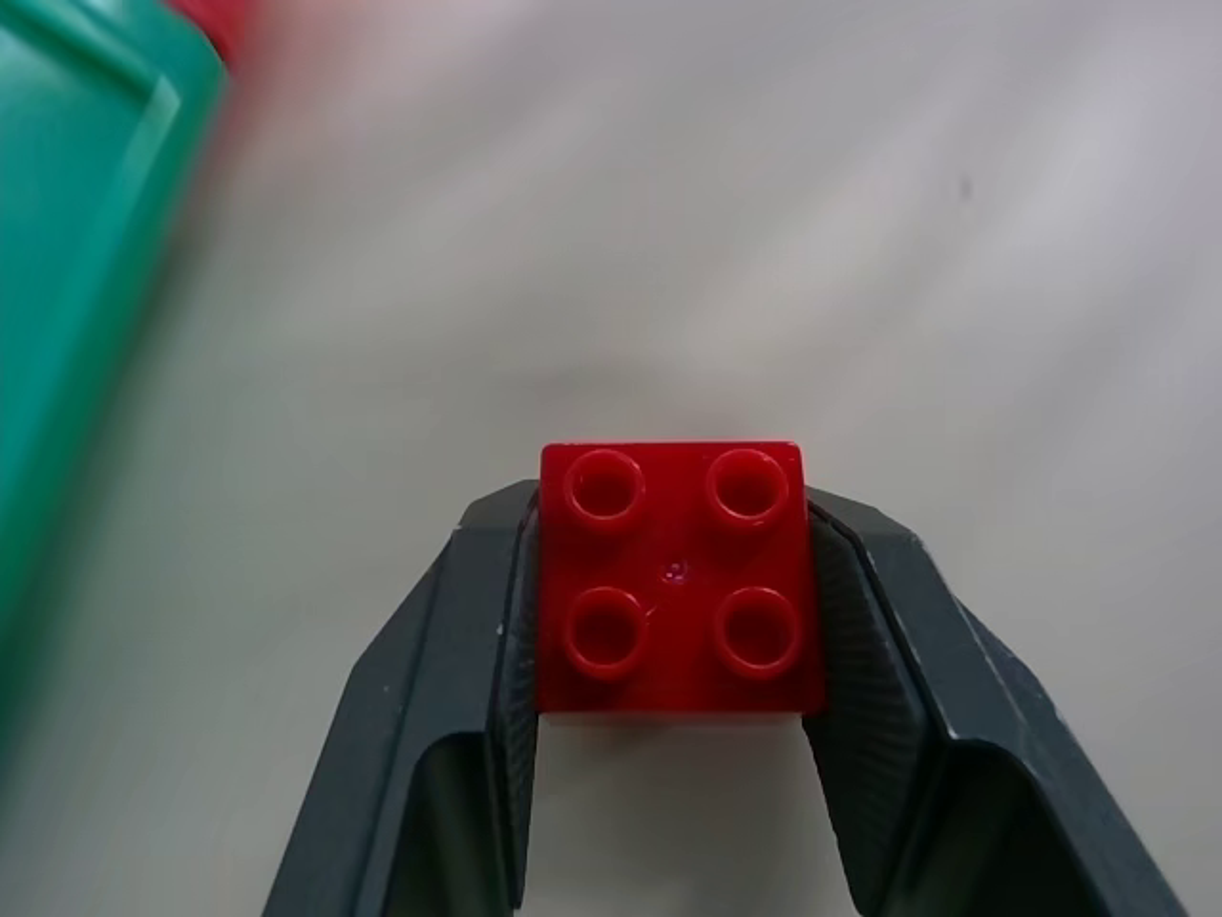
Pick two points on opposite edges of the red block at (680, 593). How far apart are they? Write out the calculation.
Actual span: about 2.9 cm
Endpoints: (680, 444), (680, 711)
Span in the image = 711 - 444 = 267 px
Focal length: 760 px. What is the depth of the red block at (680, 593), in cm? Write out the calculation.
Depth = focal length * actual span / span in the image = 760 * 2.9 / 267 = 8.3 cm
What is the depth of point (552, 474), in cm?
8.7
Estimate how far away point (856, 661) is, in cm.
6.9
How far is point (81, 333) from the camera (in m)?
0.102
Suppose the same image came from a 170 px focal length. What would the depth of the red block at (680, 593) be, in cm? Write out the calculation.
Depth = focal length * actual span / span in the image = 170 * 2.9 / 267 = 1.8 cm
